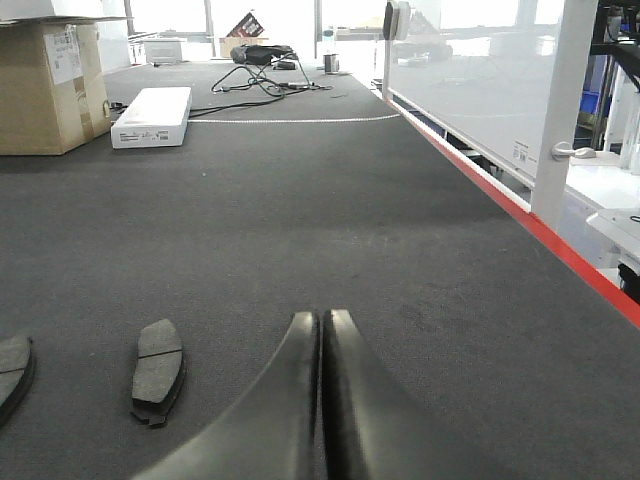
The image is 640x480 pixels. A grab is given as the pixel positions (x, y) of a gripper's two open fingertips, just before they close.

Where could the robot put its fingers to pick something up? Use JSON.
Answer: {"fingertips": [[124, 377], [200, 365]]}

